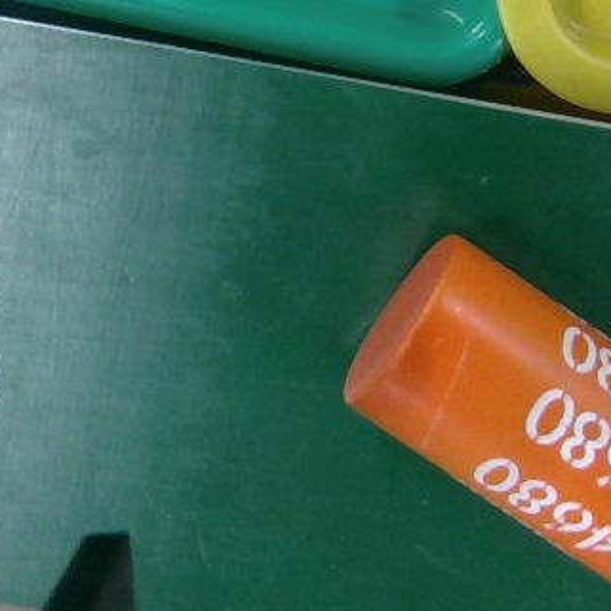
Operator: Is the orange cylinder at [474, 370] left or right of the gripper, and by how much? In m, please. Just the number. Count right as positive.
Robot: 0.018
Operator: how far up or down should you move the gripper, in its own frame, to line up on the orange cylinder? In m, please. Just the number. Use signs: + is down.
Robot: -0.025
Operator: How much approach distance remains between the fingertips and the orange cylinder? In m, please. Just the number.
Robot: 0.027
